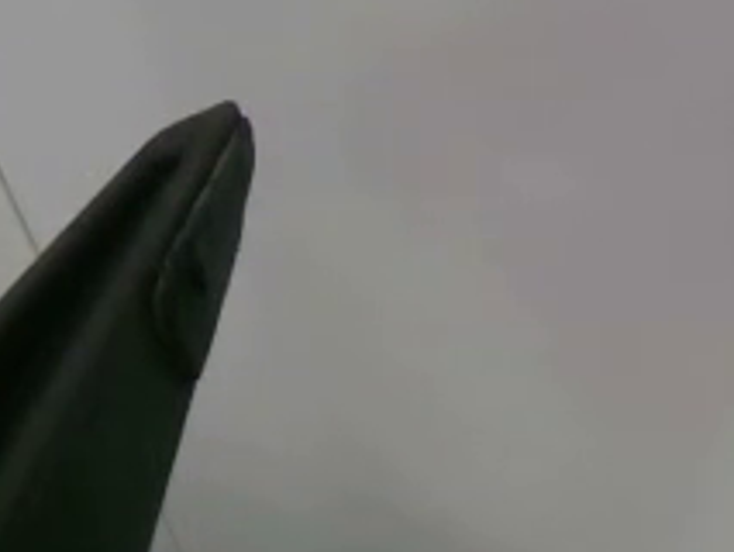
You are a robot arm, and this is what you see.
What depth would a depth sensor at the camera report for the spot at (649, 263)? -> Approx. 28.1 cm
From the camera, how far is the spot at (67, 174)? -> Approx. 42.7 cm
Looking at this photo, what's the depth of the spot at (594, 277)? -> Approx. 29.8 cm
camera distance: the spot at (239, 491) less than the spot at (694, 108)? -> No
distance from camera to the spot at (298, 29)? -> Approx. 30.3 cm
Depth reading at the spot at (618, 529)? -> Approx. 36.8 cm
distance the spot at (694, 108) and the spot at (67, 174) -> Approx. 25.7 cm
